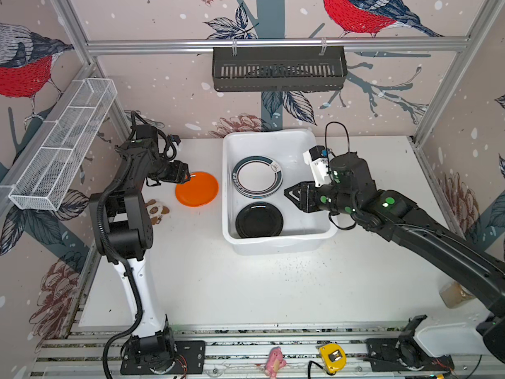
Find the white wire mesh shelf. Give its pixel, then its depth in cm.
(89, 99), 92.6 cm
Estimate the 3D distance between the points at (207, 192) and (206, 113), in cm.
32.8
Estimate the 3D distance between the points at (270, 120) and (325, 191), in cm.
62.0
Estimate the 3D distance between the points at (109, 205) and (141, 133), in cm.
29.0
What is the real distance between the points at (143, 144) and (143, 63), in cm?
42.1
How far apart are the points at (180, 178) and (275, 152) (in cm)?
35.0
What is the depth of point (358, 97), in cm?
113.4
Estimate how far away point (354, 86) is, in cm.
110.5
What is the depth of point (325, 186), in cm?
66.2
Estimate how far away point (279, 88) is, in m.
0.910
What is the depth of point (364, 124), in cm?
123.2
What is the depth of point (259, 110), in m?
1.173
